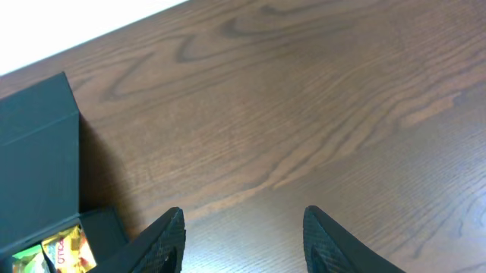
Compute the lateral displacement of the green snack packet from the center of the fingertips. Answer in centimetres. Positive means right.
Answer:
-29.3
Tool tip moves 33 cm along its heading. Still short of the green snack packet afterwards? Reply YES or NO.
Answer:
NO.
